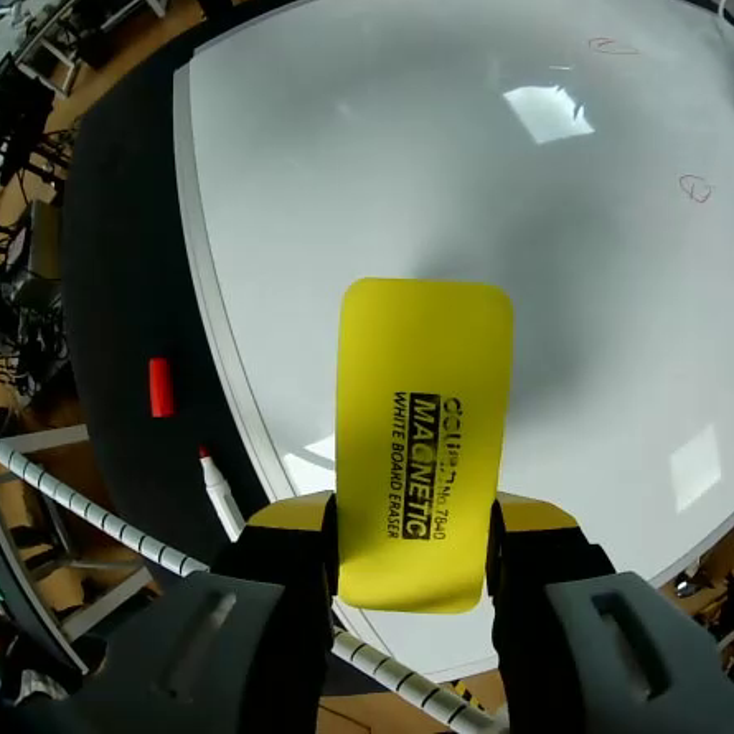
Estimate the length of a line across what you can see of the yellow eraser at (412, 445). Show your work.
True size ≈ 4.3 cm
Endpoints: (337, 442), (501, 450)
Size in the image = √((501 − 337)² + (450 − 442)²) = 164 px
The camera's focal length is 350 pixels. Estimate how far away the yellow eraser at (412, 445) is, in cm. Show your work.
Depth = focal length × true size / size in the image = 350 × 4.3 / 164 = 9.2 cm
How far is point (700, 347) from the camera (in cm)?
17.5
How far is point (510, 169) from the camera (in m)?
0.181
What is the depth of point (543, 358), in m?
0.177
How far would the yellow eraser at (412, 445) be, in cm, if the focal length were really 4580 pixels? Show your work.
Depth = focal length × true size / size in the image = 4580 × 4.3 / 164 = 120.1 cm
